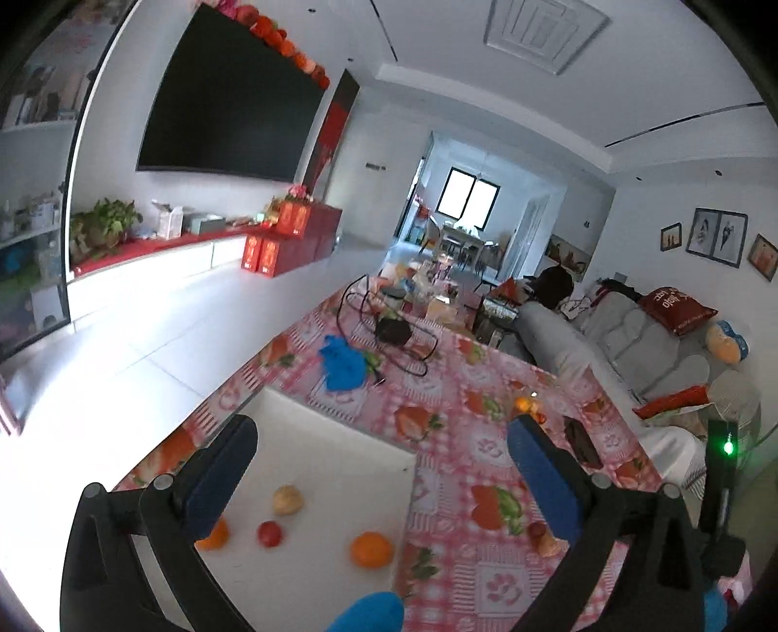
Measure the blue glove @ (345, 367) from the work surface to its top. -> Around 27mm.
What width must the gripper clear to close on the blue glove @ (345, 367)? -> Around 67mm.
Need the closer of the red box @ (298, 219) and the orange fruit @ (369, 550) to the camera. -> The orange fruit.
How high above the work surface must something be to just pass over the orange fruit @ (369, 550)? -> Around 35mm.
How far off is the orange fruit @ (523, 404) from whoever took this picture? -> Around 495mm.
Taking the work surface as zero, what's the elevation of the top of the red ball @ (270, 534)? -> Around 27mm.
